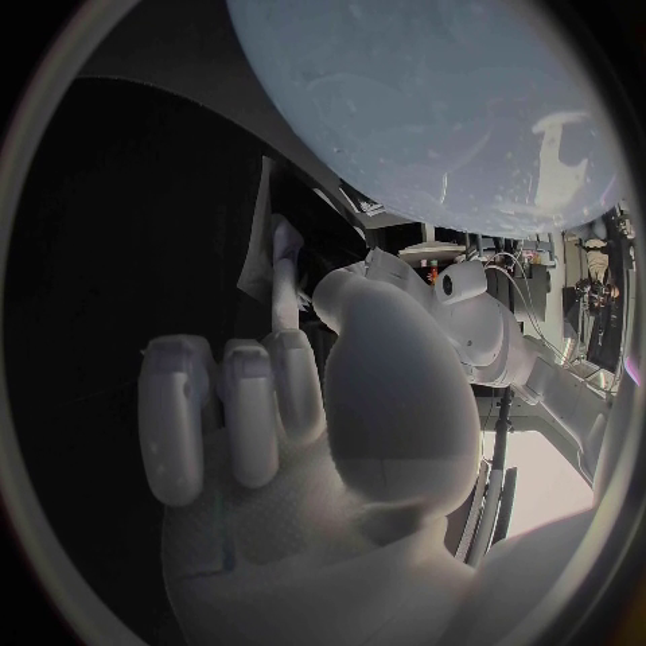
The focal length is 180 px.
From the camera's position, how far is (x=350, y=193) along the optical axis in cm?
35.3

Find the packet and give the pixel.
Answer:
(260, 238)
